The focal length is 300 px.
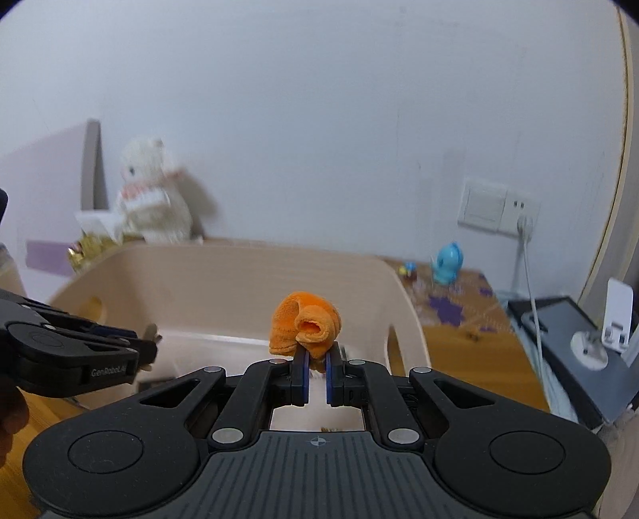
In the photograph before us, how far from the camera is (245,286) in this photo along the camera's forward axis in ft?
0.944

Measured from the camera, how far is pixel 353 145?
447 mm

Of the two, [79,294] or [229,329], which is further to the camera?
[229,329]

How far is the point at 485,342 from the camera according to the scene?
1.104 ft

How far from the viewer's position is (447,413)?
6.3 cm

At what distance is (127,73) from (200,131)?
239 millimetres

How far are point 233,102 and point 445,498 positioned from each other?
1.797ft

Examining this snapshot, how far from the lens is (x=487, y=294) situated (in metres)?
0.439

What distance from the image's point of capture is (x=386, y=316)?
242mm

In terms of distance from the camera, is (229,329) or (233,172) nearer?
(229,329)

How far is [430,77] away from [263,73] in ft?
0.888

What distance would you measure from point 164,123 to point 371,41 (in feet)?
1.306

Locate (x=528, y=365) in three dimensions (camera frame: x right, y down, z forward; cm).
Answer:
(26.3, 10.9, 29.7)

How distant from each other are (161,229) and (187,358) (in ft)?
0.882

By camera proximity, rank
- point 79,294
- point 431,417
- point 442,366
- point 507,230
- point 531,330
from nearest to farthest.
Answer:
point 431,417 → point 79,294 → point 442,366 → point 531,330 → point 507,230

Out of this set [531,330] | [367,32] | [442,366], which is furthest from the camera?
[531,330]

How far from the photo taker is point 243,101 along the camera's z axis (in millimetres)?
429

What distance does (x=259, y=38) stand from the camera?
36.7cm

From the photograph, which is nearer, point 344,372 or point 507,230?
point 344,372

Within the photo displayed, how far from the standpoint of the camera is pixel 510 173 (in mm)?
418

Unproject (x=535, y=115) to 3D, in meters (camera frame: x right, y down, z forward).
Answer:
(0.374, -0.282, 0.354)

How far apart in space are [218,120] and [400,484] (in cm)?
55.0

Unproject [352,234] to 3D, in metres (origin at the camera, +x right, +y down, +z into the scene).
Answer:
(0.060, -0.081, 0.524)
